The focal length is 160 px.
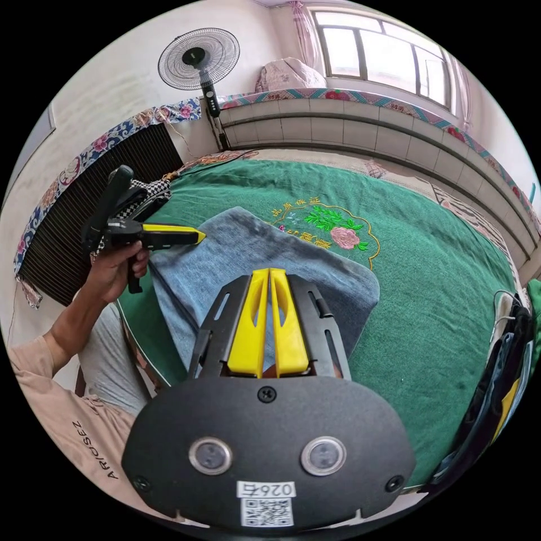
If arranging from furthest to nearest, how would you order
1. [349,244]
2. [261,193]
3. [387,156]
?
1. [387,156]
2. [261,193]
3. [349,244]

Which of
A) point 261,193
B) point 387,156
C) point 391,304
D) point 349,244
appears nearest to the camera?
point 391,304

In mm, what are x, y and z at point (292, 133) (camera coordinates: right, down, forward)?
(174, -1274, 1102)

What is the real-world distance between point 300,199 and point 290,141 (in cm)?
119.6

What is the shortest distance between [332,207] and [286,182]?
0.764 feet

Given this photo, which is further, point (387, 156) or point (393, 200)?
point (387, 156)

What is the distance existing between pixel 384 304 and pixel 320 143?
1.469 metres

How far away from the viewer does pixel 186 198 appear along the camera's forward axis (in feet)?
2.257

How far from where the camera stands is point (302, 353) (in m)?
0.065

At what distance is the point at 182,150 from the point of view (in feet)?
3.481

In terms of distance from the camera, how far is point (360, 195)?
467mm

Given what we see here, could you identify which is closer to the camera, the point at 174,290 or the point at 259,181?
the point at 174,290

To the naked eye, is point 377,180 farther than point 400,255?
Yes

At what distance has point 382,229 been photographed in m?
0.383

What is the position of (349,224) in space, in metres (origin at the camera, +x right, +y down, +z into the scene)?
(0.219, -0.146, 0.416)

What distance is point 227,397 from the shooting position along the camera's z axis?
1.73 inches

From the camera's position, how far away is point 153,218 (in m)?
0.655

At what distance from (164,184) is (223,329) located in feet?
3.277

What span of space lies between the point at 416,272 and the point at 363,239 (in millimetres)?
163

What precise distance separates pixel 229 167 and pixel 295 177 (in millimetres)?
436

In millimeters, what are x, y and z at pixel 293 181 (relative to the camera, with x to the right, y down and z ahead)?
(80, -364, 562)

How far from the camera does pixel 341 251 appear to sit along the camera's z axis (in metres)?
0.375

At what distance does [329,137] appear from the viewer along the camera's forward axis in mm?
1008
